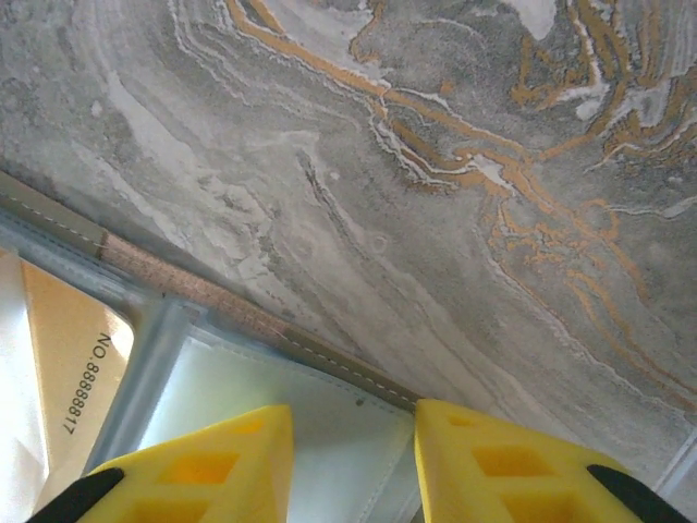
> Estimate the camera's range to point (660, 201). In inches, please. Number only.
3.4
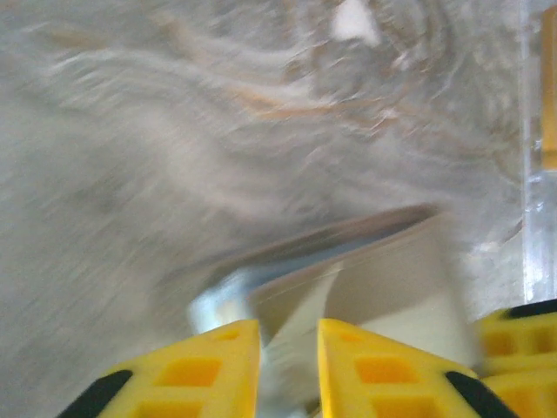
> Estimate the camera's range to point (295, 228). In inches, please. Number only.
4.8
